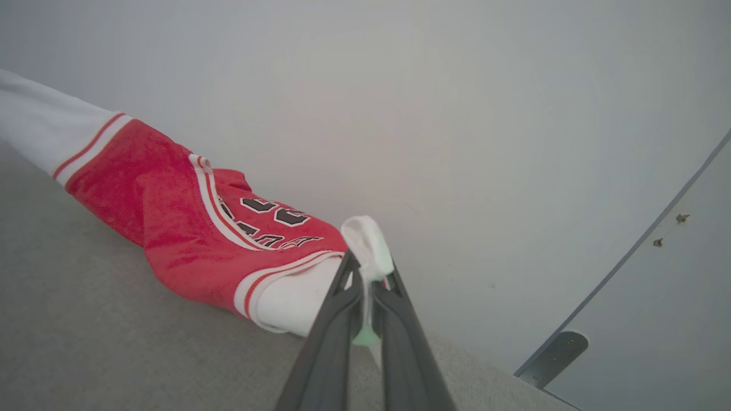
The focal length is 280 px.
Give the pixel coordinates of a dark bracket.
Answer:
(551,351)

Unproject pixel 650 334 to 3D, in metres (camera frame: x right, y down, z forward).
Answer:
(0.409, 0.184, 0.379)

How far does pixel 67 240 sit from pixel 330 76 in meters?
0.337

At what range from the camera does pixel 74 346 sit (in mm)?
186

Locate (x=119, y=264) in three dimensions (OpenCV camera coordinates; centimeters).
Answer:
(-22.5, 5.4, 25.2)

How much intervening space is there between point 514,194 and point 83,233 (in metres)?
0.464

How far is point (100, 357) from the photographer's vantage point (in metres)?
0.185

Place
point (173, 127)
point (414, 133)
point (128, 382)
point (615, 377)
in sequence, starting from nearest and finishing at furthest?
point (128, 382) → point (414, 133) → point (615, 377) → point (173, 127)

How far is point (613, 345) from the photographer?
16.23 inches

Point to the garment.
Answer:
(188, 239)

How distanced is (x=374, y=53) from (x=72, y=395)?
0.394 m

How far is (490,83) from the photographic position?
0.955 ft

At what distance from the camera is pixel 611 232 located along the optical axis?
30.1 centimetres

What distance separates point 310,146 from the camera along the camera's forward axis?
0.438 meters

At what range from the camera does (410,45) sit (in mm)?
310

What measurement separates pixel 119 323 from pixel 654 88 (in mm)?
487

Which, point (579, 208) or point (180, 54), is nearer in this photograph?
point (579, 208)

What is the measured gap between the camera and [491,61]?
0.924ft

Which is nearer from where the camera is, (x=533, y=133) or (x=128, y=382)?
(x=128, y=382)
